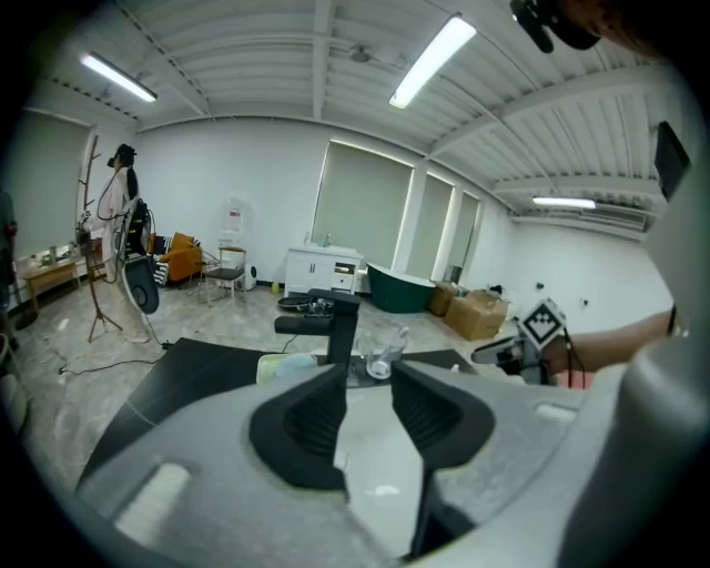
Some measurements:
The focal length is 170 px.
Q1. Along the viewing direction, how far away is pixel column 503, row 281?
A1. roughly 386.2 cm

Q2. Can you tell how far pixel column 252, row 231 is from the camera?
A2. roughly 223.5 cm

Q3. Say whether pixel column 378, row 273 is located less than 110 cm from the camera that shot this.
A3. no

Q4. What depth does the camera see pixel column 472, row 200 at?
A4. roughly 315.1 cm

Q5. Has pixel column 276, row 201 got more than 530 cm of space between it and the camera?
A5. no

